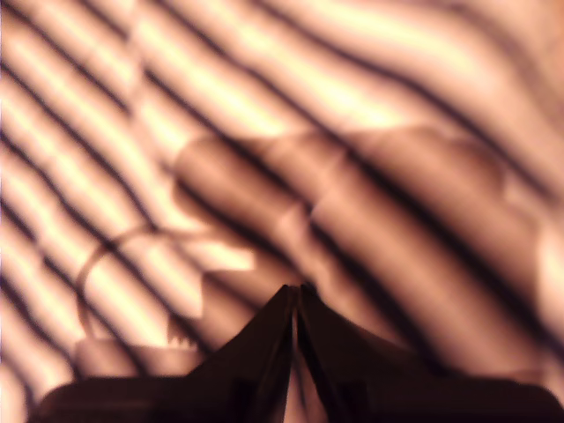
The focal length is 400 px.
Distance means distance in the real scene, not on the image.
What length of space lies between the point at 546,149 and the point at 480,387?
0.096 metres

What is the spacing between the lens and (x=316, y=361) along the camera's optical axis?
89 millimetres

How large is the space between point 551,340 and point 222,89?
0.134 meters

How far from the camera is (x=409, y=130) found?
0.429 ft

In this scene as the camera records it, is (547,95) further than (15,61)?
No

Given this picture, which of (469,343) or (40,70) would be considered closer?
(469,343)

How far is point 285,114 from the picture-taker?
14.0cm

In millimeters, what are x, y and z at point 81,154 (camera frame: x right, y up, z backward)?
(-80, 22, -157)

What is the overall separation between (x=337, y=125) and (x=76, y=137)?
10.2cm

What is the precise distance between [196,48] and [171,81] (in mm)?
15

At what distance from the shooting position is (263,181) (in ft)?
0.460

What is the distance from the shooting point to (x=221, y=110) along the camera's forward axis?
146 mm

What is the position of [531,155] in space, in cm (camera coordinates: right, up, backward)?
(7.5, 1.7, -12.3)

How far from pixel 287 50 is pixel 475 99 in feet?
0.212

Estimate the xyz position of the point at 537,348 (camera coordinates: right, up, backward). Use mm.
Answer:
(74, -41, -120)

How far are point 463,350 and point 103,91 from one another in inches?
6.20

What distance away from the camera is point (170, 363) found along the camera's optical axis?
14.5 centimetres

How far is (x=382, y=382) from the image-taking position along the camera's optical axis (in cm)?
5.7

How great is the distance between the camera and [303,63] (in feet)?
0.460

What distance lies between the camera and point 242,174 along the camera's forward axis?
0.142 m
